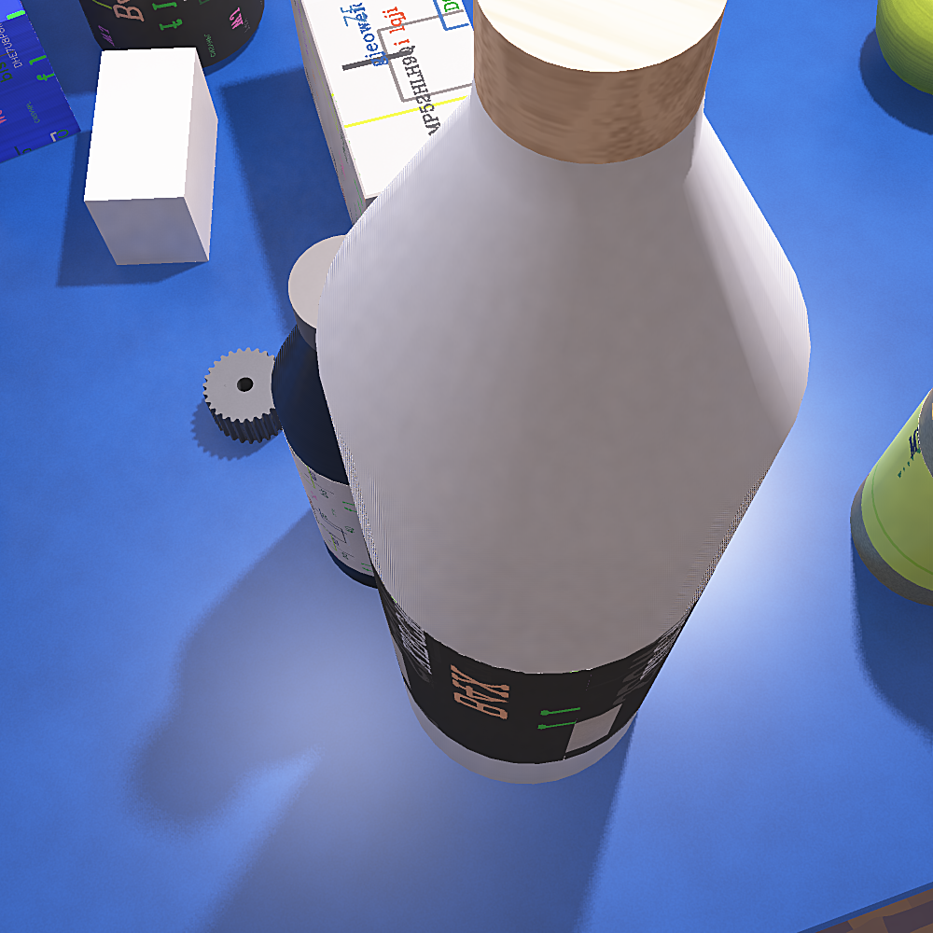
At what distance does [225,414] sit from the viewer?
1.444ft

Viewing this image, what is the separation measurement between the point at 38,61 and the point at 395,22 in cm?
16.0

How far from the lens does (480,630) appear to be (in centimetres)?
23.8

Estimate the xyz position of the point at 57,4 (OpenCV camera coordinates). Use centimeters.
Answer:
(-19.6, -22.1, 55.4)

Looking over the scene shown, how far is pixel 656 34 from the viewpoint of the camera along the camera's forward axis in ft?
0.430

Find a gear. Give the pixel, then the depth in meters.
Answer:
(243, 396), 0.443 meters

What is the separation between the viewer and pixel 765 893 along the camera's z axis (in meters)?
0.385

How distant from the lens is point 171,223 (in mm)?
467

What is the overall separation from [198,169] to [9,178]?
9.7 centimetres

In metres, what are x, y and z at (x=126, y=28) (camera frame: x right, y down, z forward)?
(-0.148, -0.191, 0.504)

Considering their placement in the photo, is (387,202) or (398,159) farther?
(398,159)

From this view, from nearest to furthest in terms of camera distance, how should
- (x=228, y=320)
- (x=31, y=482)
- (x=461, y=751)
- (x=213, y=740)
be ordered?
(x=461, y=751) < (x=213, y=740) < (x=31, y=482) < (x=228, y=320)

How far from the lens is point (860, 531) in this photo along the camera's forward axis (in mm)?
427

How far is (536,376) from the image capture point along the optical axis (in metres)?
0.168

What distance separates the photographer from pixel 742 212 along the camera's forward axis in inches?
6.78

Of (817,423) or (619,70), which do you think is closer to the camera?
(619,70)

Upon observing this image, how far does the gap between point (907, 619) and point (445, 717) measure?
18.7cm

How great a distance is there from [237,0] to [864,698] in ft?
1.283
